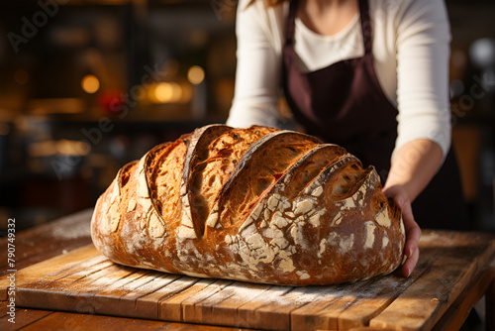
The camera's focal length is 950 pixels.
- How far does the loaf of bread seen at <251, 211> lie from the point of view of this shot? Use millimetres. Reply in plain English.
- The estimated depth of the loaf of bread seen at <251, 211> from the camera is 1366mm.
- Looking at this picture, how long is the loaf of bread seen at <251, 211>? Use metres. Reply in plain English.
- The maximum extent of the loaf of bread seen at <251, 211> is roughly 0.45m.
